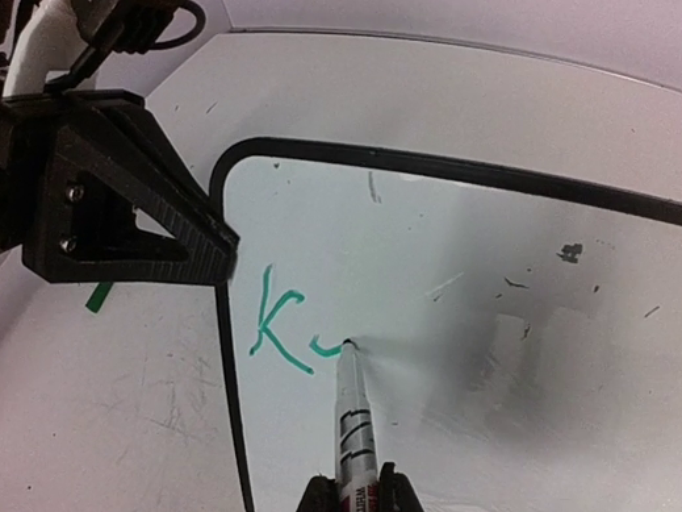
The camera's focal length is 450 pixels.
hey which is further back, the spot at (82, 33) or the spot at (322, 13)
A. the spot at (82, 33) B. the spot at (322, 13)
Answer:
B.
Which of the spot at (674, 66) and the spot at (241, 61) is at the front, depth-wise?
A. the spot at (241, 61) B. the spot at (674, 66)
Answer:
B.
in the picture how much farther away the spot at (188, 29) is than the spot at (28, 33)
A. 77.4 centimeters B. 26.6 centimeters C. 54.2 centimeters D. 38.0 centimeters
Answer:
C.
Where along the depth axis is the spot at (9, 107), counting from the camera?
A. 11.9 centimeters B. 5.5 centimeters
Answer:
A.
If you stretched a string from the spot at (9, 107) straight to the spot at (28, 33), how long would it be?
A. 1.1 centimeters B. 2.8 centimeters C. 1.7 centimeters
Answer:
B.
